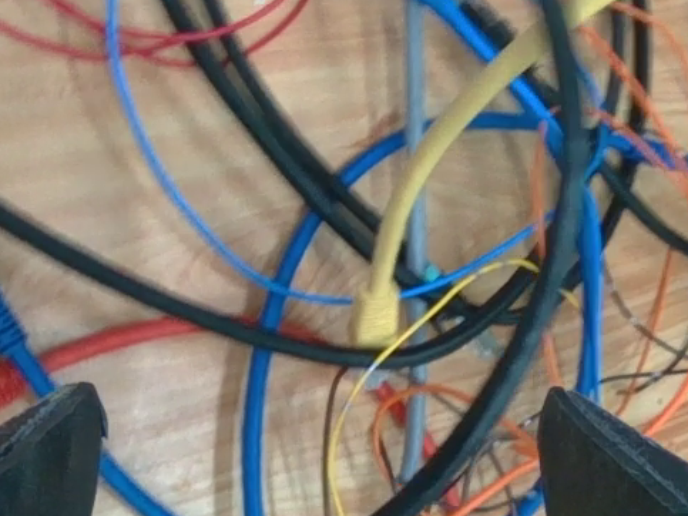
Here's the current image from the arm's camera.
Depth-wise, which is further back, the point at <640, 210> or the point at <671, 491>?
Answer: The point at <640, 210>
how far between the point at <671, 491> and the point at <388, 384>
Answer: 216 millimeters
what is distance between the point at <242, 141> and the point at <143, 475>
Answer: 108 millimeters
